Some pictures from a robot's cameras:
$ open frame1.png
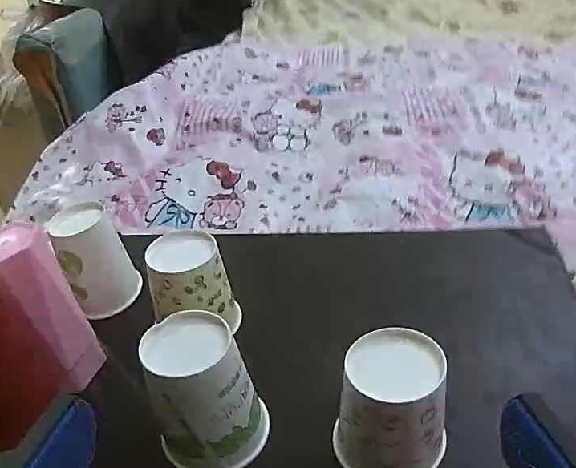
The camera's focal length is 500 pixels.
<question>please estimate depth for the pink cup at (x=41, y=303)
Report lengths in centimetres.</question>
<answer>29.0</answer>
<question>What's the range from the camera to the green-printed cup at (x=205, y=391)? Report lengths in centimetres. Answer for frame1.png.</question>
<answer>24.2</answer>
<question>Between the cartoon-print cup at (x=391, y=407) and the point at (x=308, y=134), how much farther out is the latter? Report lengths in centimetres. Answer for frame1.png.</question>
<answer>42.6</answer>
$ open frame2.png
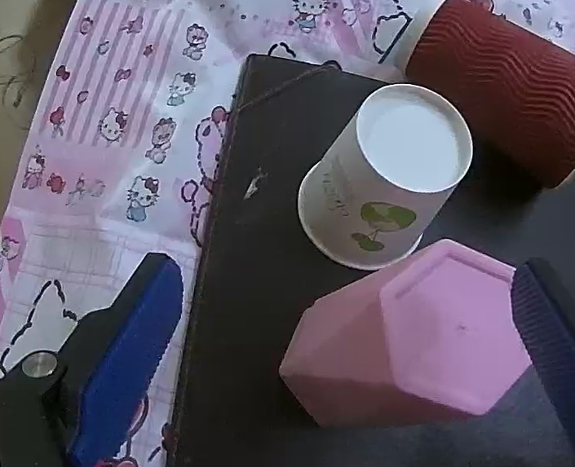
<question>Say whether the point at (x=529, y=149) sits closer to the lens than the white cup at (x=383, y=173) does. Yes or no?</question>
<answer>no</answer>
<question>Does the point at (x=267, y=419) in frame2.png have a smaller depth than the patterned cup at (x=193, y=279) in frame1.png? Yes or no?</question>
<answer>yes</answer>
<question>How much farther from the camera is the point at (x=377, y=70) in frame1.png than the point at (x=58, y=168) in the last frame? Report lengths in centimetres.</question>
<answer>53.6</answer>
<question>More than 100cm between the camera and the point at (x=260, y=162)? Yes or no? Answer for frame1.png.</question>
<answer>no</answer>
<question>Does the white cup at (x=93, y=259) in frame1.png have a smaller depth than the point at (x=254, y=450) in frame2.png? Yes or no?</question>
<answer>no</answer>
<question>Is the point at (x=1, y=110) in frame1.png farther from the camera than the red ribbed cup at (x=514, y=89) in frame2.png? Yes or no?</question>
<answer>yes</answer>
